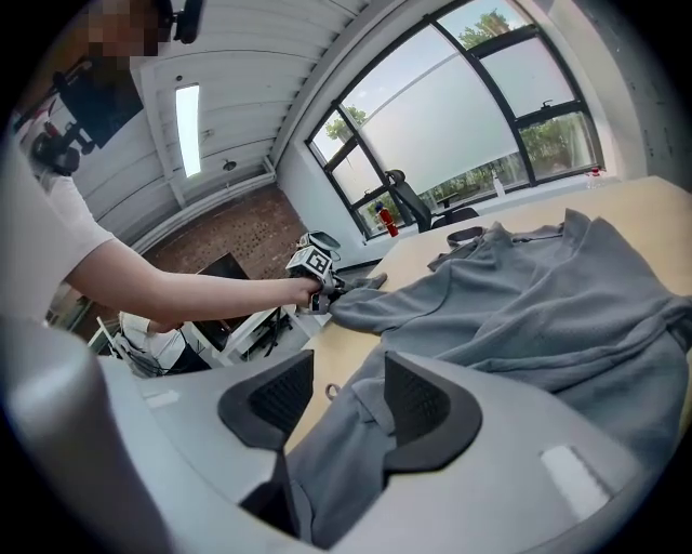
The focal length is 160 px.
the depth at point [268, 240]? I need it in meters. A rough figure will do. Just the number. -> 2.87
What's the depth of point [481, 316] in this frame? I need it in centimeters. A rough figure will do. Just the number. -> 17
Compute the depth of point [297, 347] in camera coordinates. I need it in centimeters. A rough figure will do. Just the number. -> 184
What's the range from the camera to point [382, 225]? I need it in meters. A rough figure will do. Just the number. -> 2.69
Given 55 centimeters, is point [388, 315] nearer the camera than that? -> Yes.
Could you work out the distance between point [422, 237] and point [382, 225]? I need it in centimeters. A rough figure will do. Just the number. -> 223
